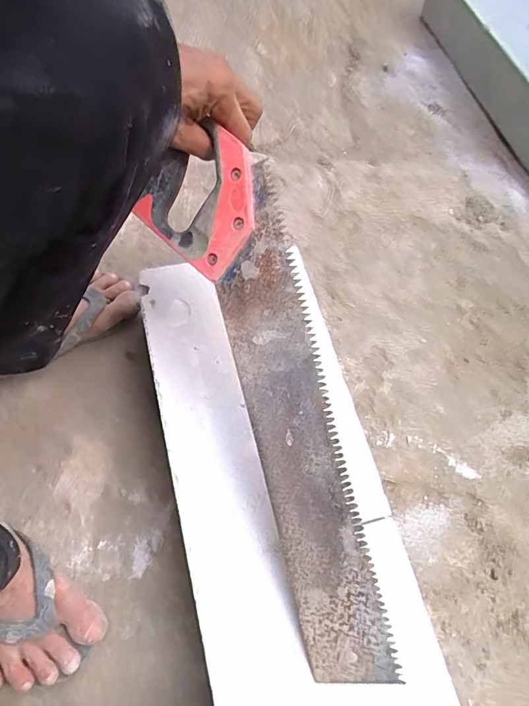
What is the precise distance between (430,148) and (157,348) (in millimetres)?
642

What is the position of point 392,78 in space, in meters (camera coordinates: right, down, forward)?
(0.256, -0.551, 0.848)

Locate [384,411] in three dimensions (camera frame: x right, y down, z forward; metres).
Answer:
(0.158, 0.077, 0.556)

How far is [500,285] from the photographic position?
63.2cm

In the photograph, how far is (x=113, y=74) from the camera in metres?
0.189

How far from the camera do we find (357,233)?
26.33 inches

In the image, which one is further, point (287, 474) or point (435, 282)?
point (435, 282)

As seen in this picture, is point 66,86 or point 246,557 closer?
point 66,86

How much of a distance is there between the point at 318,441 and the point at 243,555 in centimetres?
13.1

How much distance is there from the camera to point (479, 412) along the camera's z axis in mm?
561

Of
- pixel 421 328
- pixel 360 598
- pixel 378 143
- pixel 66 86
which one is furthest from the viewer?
pixel 378 143

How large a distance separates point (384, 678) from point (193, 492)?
214mm

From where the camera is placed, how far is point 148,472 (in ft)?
1.645

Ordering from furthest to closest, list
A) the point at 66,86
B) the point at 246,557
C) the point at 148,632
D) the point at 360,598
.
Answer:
the point at 148,632 → the point at 246,557 → the point at 360,598 → the point at 66,86

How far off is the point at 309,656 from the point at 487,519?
290 millimetres

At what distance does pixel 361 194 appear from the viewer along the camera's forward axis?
0.709 m

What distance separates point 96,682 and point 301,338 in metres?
0.395

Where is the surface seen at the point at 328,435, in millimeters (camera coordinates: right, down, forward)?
(53, 68, 351)

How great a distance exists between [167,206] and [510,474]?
51.4 centimetres

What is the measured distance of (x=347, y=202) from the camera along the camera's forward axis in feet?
2.266

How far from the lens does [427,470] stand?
1.746 ft

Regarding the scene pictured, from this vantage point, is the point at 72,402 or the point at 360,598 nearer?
the point at 360,598

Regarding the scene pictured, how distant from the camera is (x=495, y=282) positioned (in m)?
0.634
